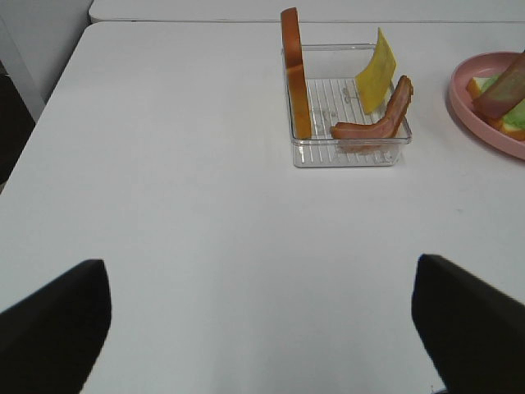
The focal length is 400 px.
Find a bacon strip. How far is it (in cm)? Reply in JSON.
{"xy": [505, 93], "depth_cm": 49.6}
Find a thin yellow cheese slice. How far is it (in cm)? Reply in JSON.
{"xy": [372, 81], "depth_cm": 54.8}
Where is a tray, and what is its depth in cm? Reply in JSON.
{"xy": [332, 66], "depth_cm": 58.2}
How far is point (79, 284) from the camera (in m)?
0.101
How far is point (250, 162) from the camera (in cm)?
48.7
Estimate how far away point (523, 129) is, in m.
0.493
